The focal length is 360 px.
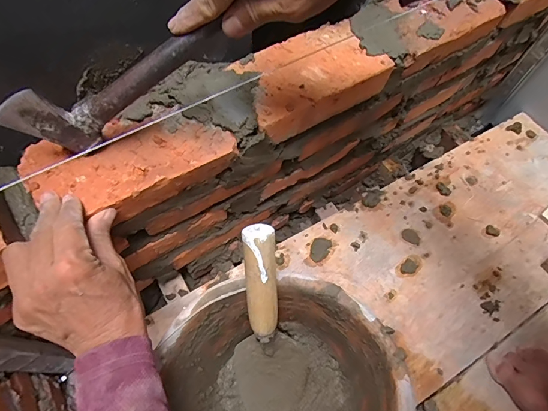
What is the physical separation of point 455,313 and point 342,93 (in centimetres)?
38.9

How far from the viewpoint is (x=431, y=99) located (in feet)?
2.004

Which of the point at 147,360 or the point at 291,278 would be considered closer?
the point at 147,360

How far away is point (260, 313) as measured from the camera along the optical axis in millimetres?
372

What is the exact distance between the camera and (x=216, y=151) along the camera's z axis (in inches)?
14.27

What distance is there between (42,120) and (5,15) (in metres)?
0.078

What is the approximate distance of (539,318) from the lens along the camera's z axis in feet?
1.850

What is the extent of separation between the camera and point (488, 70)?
66.6cm

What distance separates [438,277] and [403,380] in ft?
0.921

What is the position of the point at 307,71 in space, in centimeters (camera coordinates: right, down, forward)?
(3.8, -15.1, 40.6)

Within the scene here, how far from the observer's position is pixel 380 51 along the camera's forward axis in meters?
0.431

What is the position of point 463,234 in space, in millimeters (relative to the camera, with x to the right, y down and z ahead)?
(329, 50, 624)

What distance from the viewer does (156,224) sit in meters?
0.410

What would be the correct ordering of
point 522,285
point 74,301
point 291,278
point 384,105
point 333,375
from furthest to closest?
point 522,285, point 384,105, point 333,375, point 291,278, point 74,301

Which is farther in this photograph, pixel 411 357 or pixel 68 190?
pixel 411 357

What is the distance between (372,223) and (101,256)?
45.5 centimetres

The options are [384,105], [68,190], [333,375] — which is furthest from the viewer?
[384,105]

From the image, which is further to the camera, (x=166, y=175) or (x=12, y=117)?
(x=166, y=175)

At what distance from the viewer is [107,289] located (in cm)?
27.7

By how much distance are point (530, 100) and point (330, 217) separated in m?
0.524

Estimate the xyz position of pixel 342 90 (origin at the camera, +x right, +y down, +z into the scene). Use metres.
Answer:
(0.076, -0.128, 0.400)

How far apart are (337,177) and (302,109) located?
0.252 metres

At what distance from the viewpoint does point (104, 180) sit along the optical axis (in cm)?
33.3
